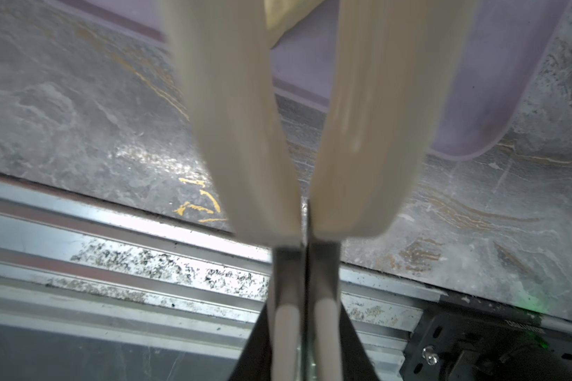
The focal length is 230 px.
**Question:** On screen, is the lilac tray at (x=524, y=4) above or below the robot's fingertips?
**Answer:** above

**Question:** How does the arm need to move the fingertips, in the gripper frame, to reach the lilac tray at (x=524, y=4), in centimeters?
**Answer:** right by 12.4 centimetres, up by 11.2 centimetres, forward by 10.6 centimetres

